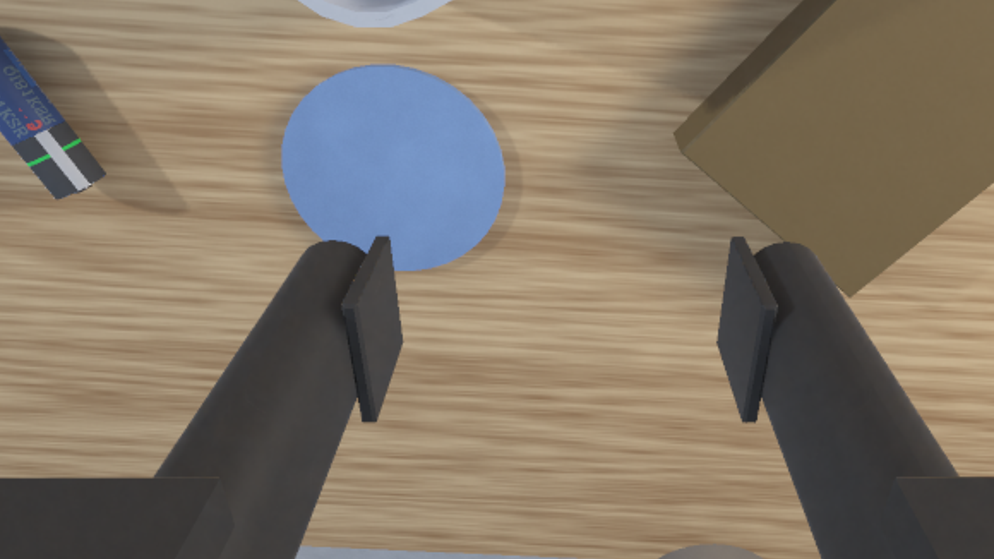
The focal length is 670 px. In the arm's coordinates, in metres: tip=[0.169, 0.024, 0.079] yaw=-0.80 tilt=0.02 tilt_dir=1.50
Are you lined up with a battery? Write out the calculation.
Battery: pixel (23, 112)
Where the gripper would land: (568, 48)
Error right in the image: about -0.215 m
Error up in the image: about -0.022 m
Image right, in the arm's axes = (cos(yaw), sin(yaw)) = (cos(-0.80), sin(-0.80)) = (0.697, -0.717)
Image up, in the arm's axes = (-sin(yaw), cos(yaw)) = (0.717, 0.697)
Move = error right * image right + error up * image up = -0.215 * (0.697, -0.717) + (-0.022) * (0.717, 0.697) = (-0.166, 0.139) m
New position = tip + move = (0.169, 0.024) + (-0.166, 0.139) = (0.003, 0.163) m
Distance to move = sqrt((-0.166)^2 + 0.139^2) = 0.217 m
Lined up (within 0.02 m)? 0.217 >= 0.02, so no
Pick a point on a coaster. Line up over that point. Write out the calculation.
Coaster: pixel (395, 165)
Where the gripper would land: (568, 48)
Error right in the image: about -0.074 m
Error up in the image: about -0.049 m
Image right, in the arm's axes = (cos(yaw), sin(yaw)) = (cos(-0.80), sin(-0.80)) = (0.697, -0.717)
Image up, in the arm's axes = (-sin(yaw), cos(yaw)) = (0.717, 0.697)
Move = error right * image right + error up * image up = -0.074 * (0.697, -0.717) + (-0.049) * (0.717, 0.697) = (-0.087, 0.019) m
New position = tip + move = (0.169, 0.024) + (-0.087, 0.019) = (0.082, 0.043) m
Distance to move = sqrt((-0.087)^2 + 0.019^2) = 0.089 m
Lined up already (within 0.02 m)? 0.089 >= 0.02, so no
